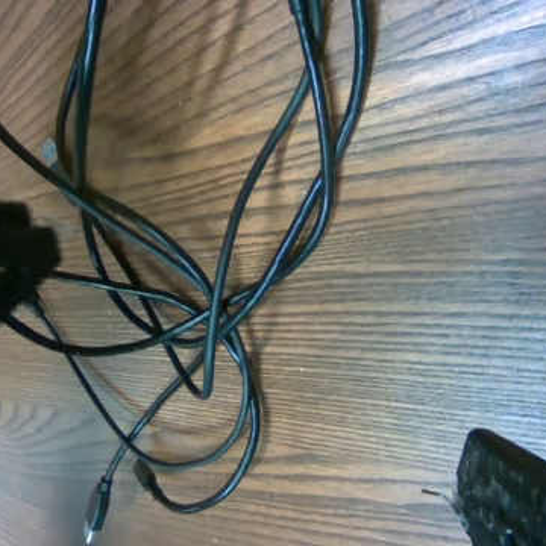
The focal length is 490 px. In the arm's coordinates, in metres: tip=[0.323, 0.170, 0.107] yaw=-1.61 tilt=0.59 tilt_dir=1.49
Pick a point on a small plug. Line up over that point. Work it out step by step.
Small plug: at (97, 507)
Where the gripper would land: (399, 263)
Gap right in the picture ≈ -0.187 m
Gap up in the picture ≈ -0.241 m
Picture right, in the arm's axes = (cos(yaw), sin(yaw)) = (cos(-1.61), sin(-1.61)) = (-0.039, -0.999)
Picture up, in the arm's axes = (-sin(yaw), cos(yaw)) = (0.999, -0.039)
Move = gap right × picture right + gap up × picture up = -0.187 × (-0.039, -0.999) + (-0.241) × (0.999, -0.039) = (-0.233, 0.196) m
Target = tip + move = (0.323, 0.170) + (-0.233, 0.196) = (0.090, 0.366) m
Length of the move = √((-0.233)² + 0.196²) = 0.304 m
Lined up already (within 0.02 m)? 0.304 ≥ 0.02, so no
